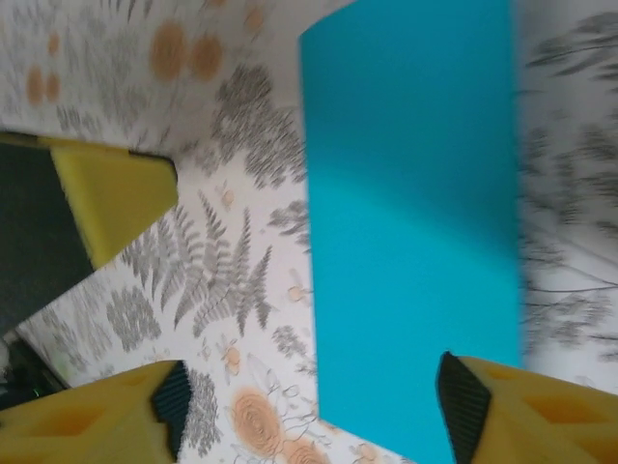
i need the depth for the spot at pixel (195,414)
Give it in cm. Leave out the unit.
26.5

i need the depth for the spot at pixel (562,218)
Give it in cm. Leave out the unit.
13.8

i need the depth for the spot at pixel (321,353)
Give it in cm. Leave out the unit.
19.4

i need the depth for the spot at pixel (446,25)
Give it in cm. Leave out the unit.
14.8

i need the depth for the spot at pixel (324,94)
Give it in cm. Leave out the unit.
18.2

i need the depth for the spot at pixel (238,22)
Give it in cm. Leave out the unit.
22.1

